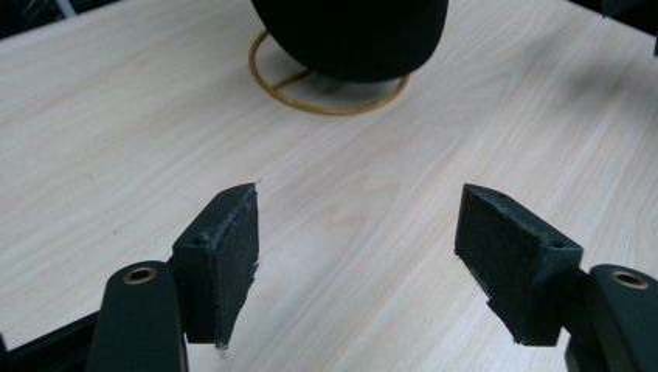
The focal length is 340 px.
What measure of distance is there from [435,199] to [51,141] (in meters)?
0.298

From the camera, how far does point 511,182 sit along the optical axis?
269mm

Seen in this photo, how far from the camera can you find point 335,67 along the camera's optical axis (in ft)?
0.833

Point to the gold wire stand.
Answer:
(335, 110)

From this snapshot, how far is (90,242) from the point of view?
217 mm

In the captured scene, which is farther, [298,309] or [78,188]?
[78,188]

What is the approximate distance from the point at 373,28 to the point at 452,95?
0.126m

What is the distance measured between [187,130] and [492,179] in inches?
9.87

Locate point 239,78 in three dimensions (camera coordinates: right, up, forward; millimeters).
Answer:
(-84, 101, 314)

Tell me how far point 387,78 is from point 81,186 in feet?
0.783

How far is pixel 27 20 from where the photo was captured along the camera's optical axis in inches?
54.32

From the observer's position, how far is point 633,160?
0.956 ft

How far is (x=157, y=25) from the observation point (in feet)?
1.149

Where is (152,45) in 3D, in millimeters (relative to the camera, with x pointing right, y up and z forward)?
(-175, 140, 332)

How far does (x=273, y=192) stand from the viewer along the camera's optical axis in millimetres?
248

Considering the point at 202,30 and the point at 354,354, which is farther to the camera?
the point at 202,30

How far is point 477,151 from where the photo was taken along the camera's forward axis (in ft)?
0.935

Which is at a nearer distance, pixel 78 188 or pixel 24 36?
pixel 78 188
